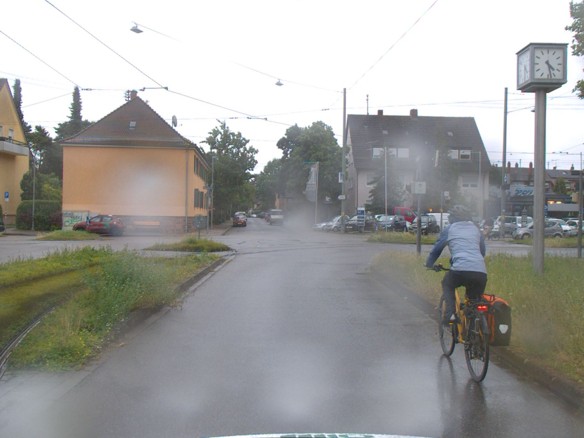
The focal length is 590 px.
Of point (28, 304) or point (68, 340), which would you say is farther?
point (28, 304)

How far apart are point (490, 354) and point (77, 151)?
152ft

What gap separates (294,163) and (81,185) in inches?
1009

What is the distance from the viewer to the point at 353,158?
7298cm

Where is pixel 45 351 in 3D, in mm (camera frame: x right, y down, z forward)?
(-2462, 1257, 5907)

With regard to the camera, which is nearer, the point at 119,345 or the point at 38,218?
the point at 119,345

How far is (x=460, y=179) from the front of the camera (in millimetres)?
69496

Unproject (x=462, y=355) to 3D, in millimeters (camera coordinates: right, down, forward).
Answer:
(1607, 1228, 5560)

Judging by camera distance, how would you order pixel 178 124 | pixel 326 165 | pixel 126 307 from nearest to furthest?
pixel 126 307 < pixel 178 124 < pixel 326 165

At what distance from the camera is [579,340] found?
5.79 meters

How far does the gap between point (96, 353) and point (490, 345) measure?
402 centimetres

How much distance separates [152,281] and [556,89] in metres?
9.19

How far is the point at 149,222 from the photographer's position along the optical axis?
47.7 meters

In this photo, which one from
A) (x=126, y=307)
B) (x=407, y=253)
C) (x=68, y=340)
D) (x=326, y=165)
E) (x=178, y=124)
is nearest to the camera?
(x=68, y=340)

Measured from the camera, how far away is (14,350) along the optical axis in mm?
6327

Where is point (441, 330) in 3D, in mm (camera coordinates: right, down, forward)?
(1412, 1002, 5564)

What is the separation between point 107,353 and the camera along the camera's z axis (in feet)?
21.4

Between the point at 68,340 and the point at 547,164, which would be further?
the point at 547,164

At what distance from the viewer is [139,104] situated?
50.5 meters

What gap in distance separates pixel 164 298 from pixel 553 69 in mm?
8923

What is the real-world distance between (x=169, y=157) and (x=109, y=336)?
42.1 m

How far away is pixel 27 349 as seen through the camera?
6171mm

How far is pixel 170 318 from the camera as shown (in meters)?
8.87
